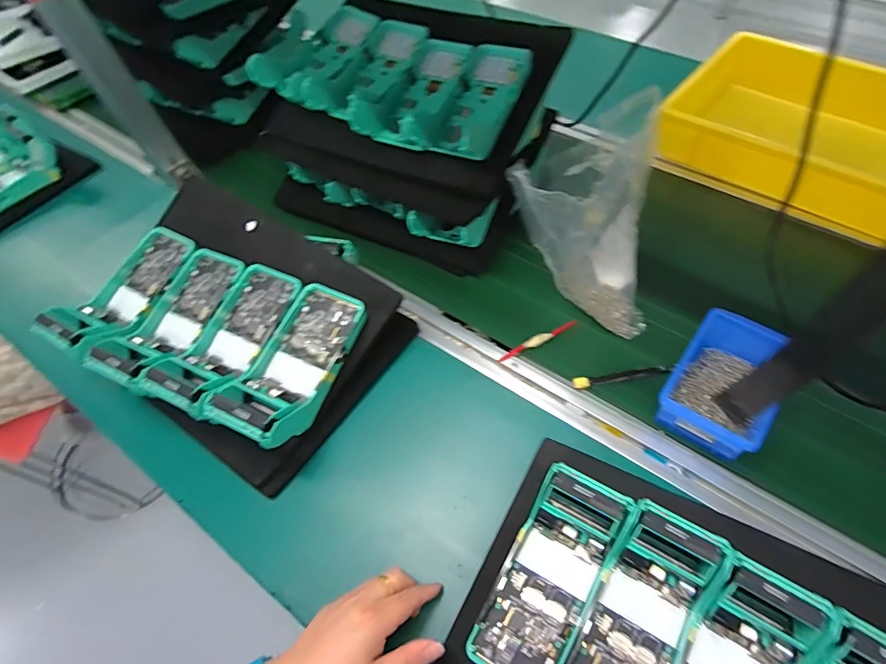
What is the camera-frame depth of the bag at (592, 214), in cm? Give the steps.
Edge pixels: (648, 87), (630, 340)
Physical size across the line of sight: about 28.3 cm
Size in pixels = sqrt((648 - 630)^2 + (340 - 87)^2) = 254 px
Focal length: about 460 px
Distance = focal length * physical size / size in pixels = 460 * 28.3 / 254 = 51.3 cm
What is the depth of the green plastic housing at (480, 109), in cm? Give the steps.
Edge pixels: (509, 47), (459, 157)
Physical size across the line of sight: about 14.2 cm
Size in pixels = sqrt((509 - 459)^2 + (157 - 47)^2) = 121 px
Distance = focal length * physical size / size in pixels = 460 * 14.2 / 121 = 54.0 cm
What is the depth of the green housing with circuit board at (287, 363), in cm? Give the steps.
Edge pixels: (359, 301), (236, 432)
Physical size across the line of sight: about 18.7 cm
Size in pixels = sqrt((359 - 236)^2 + (432 - 301)^2) = 180 px
Distance = focal length * physical size / size in pixels = 460 * 18.7 / 180 = 47.8 cm
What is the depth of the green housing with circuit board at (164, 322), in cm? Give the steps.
Edge pixels: (108, 378), (237, 260)
Physical size across the line of sight: about 19.3 cm
Size in pixels = sqrt((237 - 108)^2 + (378 - 260)^2) = 175 px
Distance = focal length * physical size / size in pixels = 460 * 19.3 / 175 = 50.7 cm
